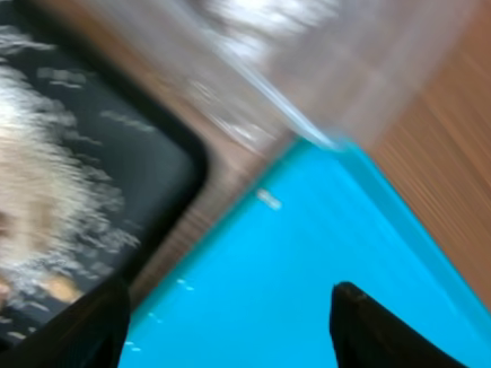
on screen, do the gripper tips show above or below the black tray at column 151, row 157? below
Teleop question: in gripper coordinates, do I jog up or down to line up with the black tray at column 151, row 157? down
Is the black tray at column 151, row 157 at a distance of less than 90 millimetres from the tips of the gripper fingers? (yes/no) no
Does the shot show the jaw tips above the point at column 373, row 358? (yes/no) yes
